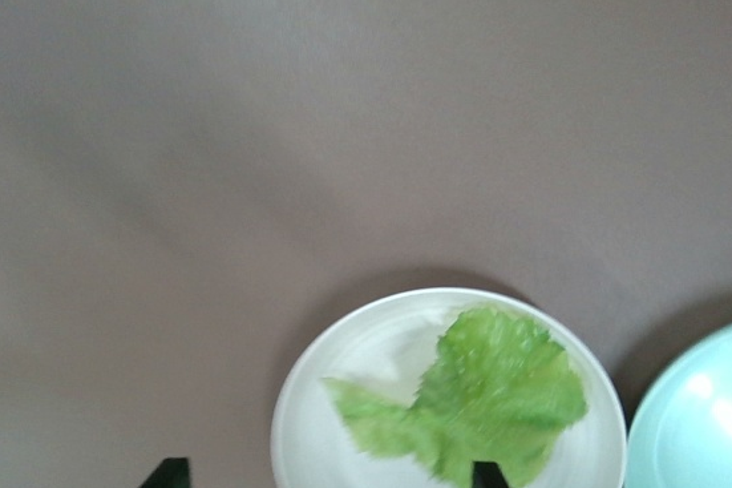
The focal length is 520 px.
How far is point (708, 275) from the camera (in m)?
0.316
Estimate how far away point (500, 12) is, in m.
0.300
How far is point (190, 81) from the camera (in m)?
0.330
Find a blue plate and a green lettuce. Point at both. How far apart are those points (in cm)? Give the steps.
Blue plate: pixel (706, 446), depth ≈ 31.6 cm
Green lettuce: pixel (498, 395), depth ≈ 32.2 cm
Offset across the image ≈ 13.1 cm
Depth offset = 32.2 - 31.6 = 0.6 cm
Straight-line distance = sqrt(offset across the image^2 + depth offset^2) = sqrt(13.1^2 + 0.6^2) = 13.1 cm
